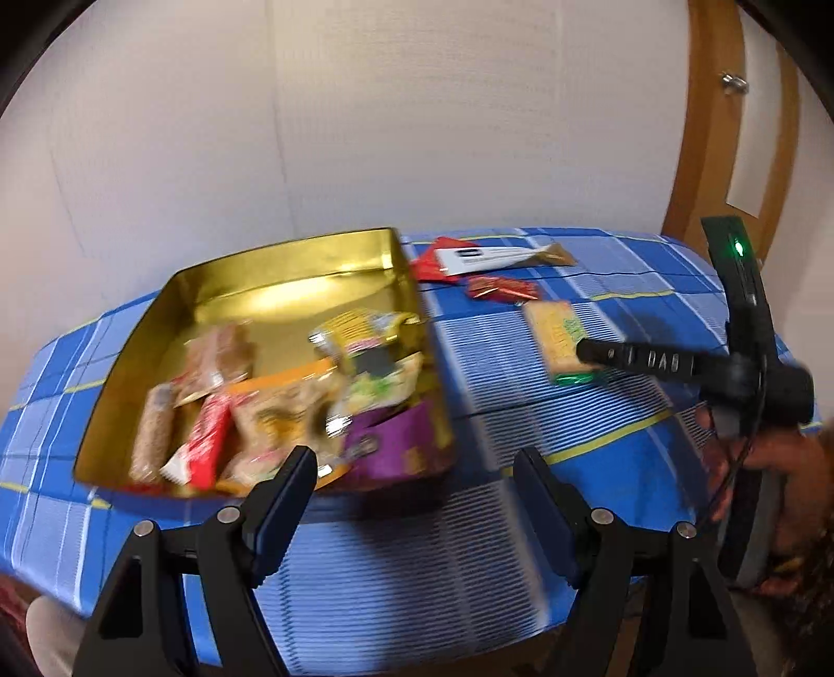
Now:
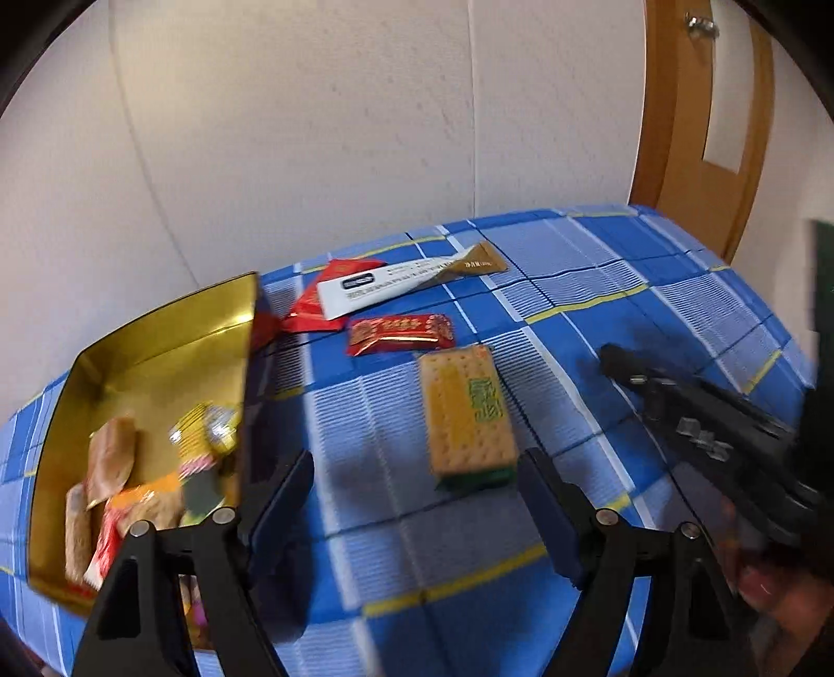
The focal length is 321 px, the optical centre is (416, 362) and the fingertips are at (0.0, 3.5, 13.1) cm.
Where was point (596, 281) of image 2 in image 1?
[637, 283]
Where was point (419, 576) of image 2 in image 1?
[546, 445]
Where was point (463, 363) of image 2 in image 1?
[557, 309]
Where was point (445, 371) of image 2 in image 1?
[546, 312]
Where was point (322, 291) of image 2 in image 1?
[441, 255]
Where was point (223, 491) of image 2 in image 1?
[398, 365]
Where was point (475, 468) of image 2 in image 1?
[578, 370]
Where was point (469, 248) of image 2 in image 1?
[546, 246]
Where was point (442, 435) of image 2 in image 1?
[551, 349]
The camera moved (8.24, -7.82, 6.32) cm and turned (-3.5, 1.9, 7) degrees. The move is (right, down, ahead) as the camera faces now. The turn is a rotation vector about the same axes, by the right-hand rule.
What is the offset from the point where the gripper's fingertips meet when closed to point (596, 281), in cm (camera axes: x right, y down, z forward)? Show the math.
In image 1: (637, 283)
Lens distortion: too large to triangulate
Depth by eye ≈ 28.1 cm
Right of the camera ≈ 18.2 cm
Down from the camera ≈ -8.3 cm
Offset = (right, down, depth) - fingertips = (18.2, -8.3, 28.1) - (0.0, 3.5, 13.1) = (18.2, -11.8, 15.0) cm
If I closed now, would that point be between the fingertips? no
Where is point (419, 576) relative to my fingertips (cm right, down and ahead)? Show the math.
In image 1: (546, 445)
Lens distortion: too large to triangulate
Depth by eye ≈ 14.0 cm
Right of the camera ≈ 0.2 cm
Down from the camera ≈ 11.1 cm
Offset = (right, down, depth) - fingertips = (0.2, 11.1, 14.0) - (0.0, 3.5, 13.1) = (0.2, 7.6, 0.9) cm
If I closed now, would that point be between the fingertips? no
